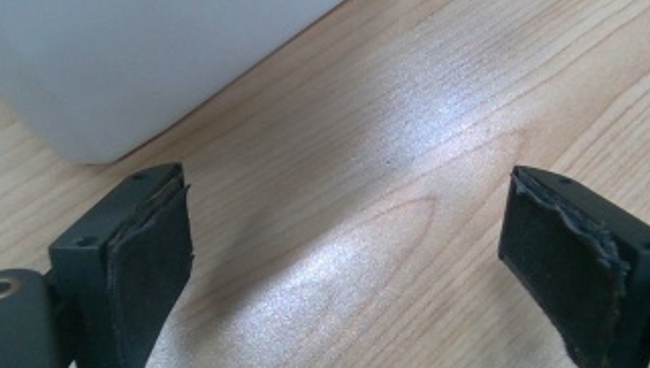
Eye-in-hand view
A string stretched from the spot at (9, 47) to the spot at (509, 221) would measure 11cm.
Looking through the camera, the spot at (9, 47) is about 8cm away.
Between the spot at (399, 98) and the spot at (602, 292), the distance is 9cm.
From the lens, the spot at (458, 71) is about 15cm away.
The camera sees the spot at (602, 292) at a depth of 7cm.
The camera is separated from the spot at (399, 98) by 14cm.
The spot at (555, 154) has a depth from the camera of 14cm.
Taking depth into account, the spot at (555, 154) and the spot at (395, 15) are 7cm apart.
